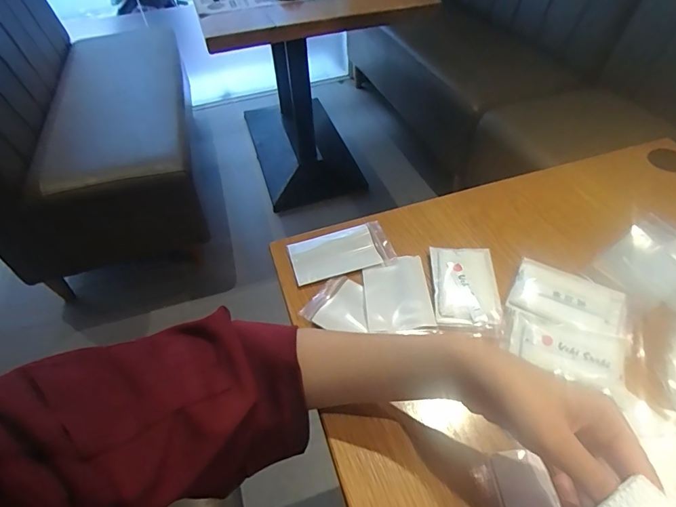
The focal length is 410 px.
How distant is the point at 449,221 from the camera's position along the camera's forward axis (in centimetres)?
51.1

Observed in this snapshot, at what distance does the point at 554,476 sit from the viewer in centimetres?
26.3

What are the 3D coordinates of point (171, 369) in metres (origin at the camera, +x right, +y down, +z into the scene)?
(-0.125, 0.087, 0.311)

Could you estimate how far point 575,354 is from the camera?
0.367 meters

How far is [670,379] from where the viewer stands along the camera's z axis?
1.175ft

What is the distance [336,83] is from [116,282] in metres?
1.665

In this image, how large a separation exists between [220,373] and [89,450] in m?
0.102

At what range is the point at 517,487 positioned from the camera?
30.8cm

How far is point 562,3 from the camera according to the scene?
5.031 feet

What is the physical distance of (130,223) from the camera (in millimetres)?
1259

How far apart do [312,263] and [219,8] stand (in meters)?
1.008

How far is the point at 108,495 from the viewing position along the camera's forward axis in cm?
23.7

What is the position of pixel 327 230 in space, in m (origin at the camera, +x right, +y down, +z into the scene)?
(-0.013, -0.029, 0.508)

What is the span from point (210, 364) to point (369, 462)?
0.150 meters

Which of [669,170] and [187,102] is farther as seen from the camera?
[187,102]

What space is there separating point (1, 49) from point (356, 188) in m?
1.409

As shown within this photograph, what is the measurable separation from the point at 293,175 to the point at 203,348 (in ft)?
4.773

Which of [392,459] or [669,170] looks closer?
[392,459]

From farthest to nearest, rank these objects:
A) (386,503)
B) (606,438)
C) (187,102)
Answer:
(187,102)
(386,503)
(606,438)

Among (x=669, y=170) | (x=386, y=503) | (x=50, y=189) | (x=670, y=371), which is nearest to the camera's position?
(x=386, y=503)

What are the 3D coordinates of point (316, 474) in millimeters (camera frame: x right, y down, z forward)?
(-53, 540, 1009)

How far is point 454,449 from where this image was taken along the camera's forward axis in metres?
0.335

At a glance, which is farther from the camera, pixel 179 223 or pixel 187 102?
pixel 187 102
